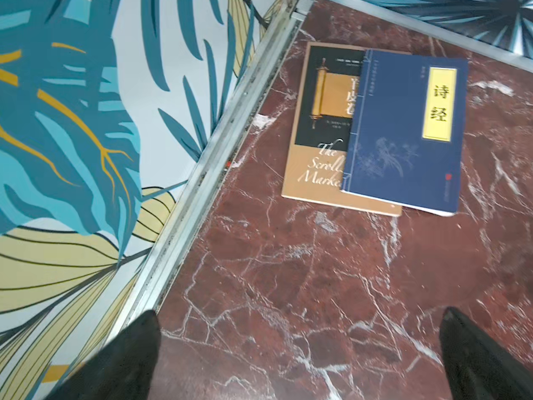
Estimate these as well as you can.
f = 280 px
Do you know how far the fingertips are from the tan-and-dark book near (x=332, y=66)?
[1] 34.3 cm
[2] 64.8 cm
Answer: [1] 34.3 cm
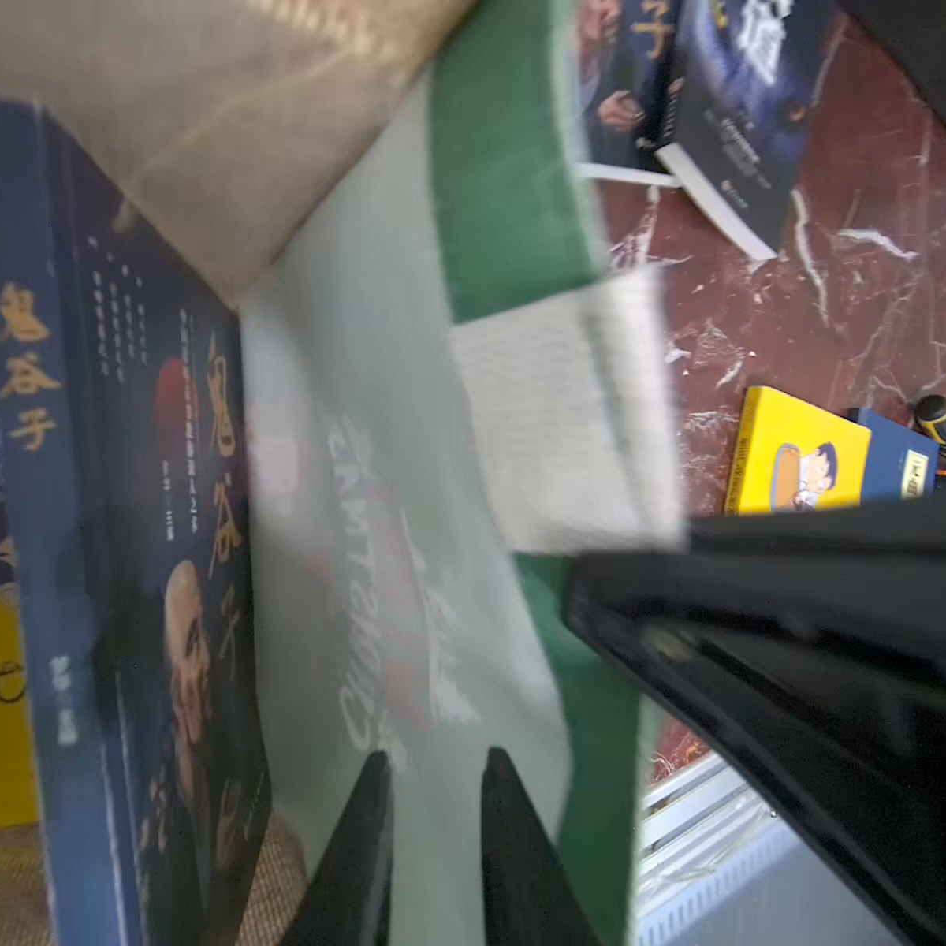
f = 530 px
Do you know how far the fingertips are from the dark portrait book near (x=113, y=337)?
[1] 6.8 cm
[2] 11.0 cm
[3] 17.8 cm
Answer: [2] 11.0 cm
